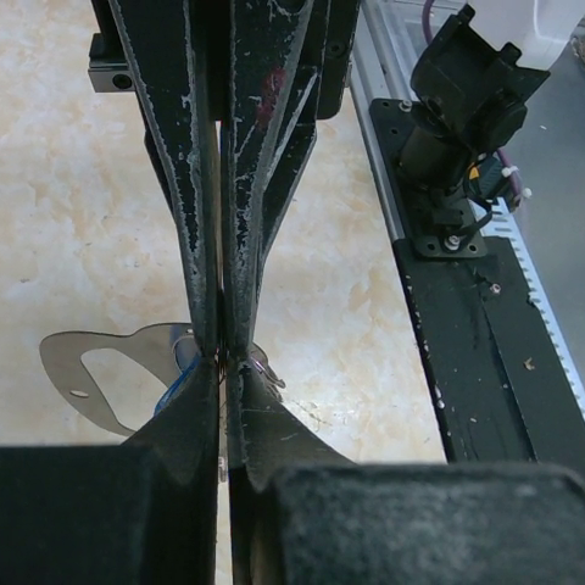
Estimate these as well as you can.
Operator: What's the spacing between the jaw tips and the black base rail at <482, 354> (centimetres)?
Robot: approximately 34.0 cm
